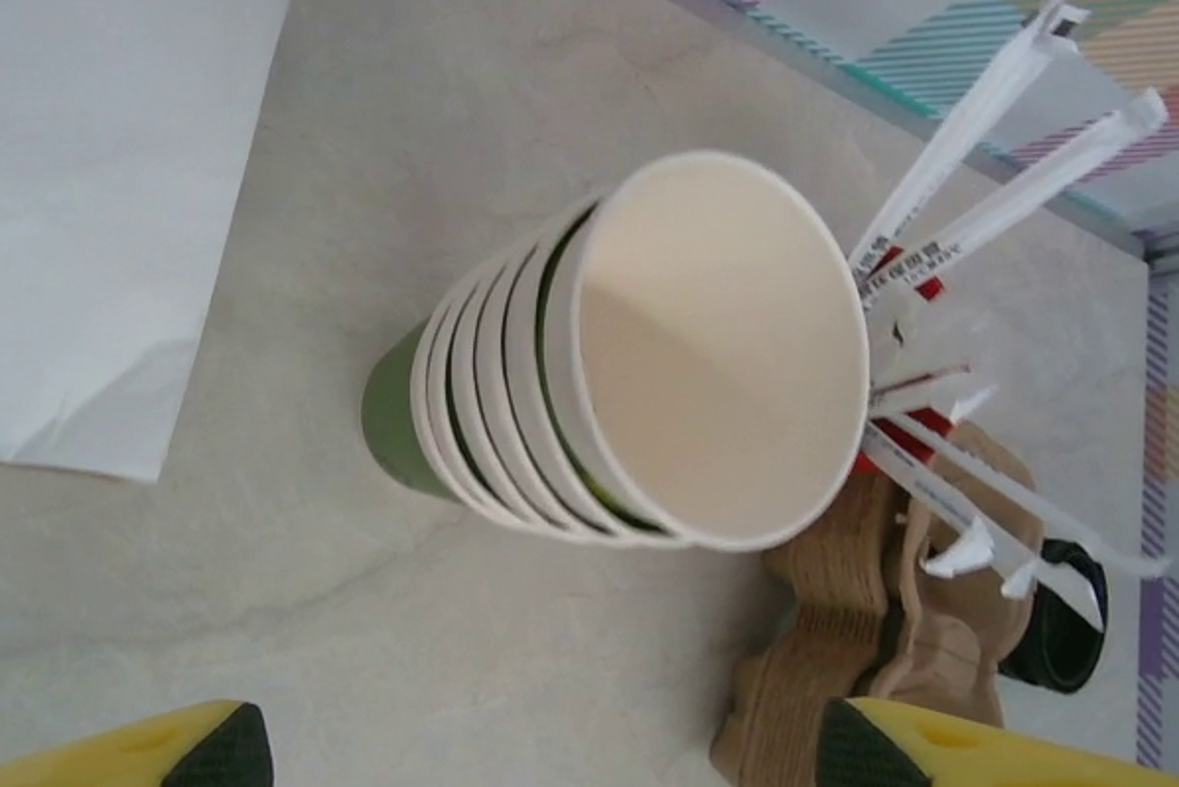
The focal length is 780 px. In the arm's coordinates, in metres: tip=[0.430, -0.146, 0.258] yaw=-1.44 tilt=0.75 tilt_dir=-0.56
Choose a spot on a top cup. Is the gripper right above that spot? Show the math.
Top cup: at (702, 334)
Where the gripper would land: (222, 594)
Error right in the picture ≈ 0.092 m
Error up in the picture ≈ 0.076 m
Picture right, in the arm's axes = (cos(yaw), sin(yaw)) = (cos(-1.44), sin(-1.44)) = (0.130, -0.991)
Picture up, in the arm's axes = (-sin(yaw), cos(yaw)) = (0.991, 0.130)
Move = error right × picture right + error up × picture up = 0.092 × (0.130, -0.991) + 0.076 × (0.991, 0.130) = (0.087, -0.081) m
Target = tip + move = (0.430, -0.146) + (0.087, -0.081) = (0.517, -0.227) m
Distance to move = √(0.087² + (-0.081)²) = 0.119 m
Lined up (within 0.02 m)? 0.119 ≥ 0.02, so no
